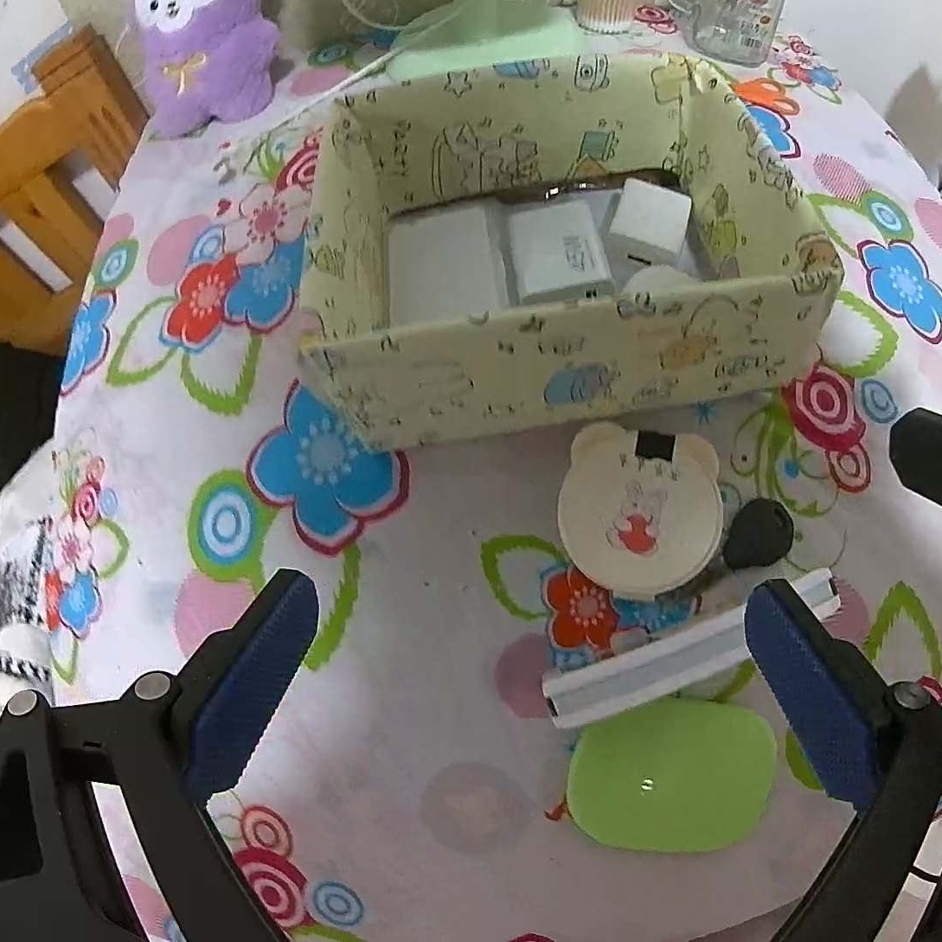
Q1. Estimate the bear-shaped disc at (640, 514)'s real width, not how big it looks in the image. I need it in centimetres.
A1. 7.6 centimetres

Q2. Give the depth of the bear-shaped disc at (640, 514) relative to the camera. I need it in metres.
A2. 0.224 metres

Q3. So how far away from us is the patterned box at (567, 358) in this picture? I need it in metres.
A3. 0.180 metres

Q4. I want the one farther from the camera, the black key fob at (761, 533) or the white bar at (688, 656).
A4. the black key fob

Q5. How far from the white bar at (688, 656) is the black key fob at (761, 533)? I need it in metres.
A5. 0.079 metres

